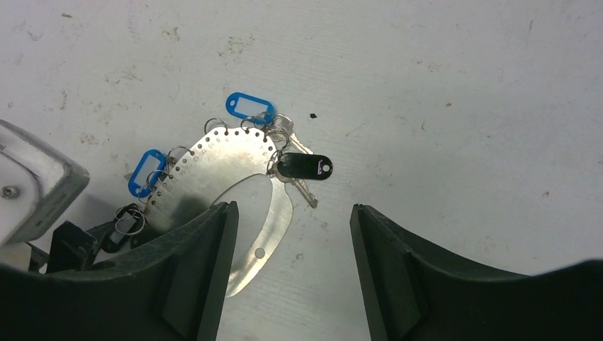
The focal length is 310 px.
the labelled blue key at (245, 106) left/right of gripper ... Left.
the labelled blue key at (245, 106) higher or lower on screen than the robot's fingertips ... Higher.
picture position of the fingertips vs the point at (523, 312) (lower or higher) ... Higher.
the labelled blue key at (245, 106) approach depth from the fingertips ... 15.0 cm.
